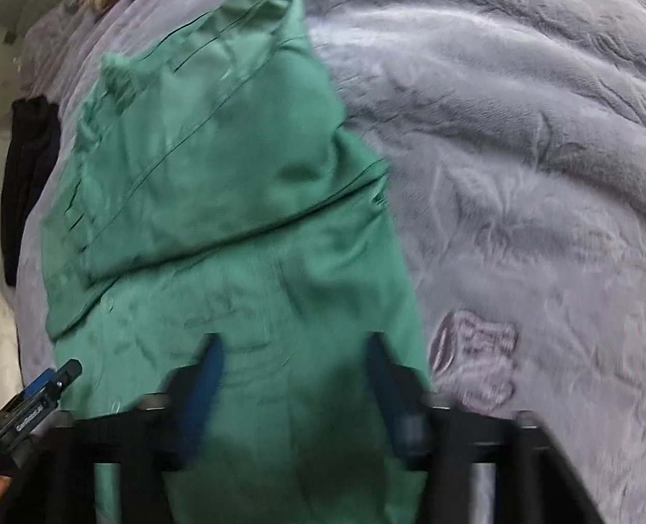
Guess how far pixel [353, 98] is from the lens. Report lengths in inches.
The camera is separated from pixel [353, 98] by 6.1 inches.
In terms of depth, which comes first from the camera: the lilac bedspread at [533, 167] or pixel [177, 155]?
Between the lilac bedspread at [533, 167] and pixel [177, 155], the one closer to the camera is the lilac bedspread at [533, 167].
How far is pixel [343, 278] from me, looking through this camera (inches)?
Seen from the camera, pixel [343, 278] lies at a depth of 6.0 inches.
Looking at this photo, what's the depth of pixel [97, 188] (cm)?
Pixel [97, 188] sits 28.3 centimetres from the camera.
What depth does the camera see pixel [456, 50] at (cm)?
From the viewpoint of this photo, pixel [456, 50] is 13.1 centimetres away.
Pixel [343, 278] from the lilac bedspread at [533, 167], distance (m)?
Measured point to point, pixel [343, 278] and the lilac bedspread at [533, 167] are 0.107 metres apart.
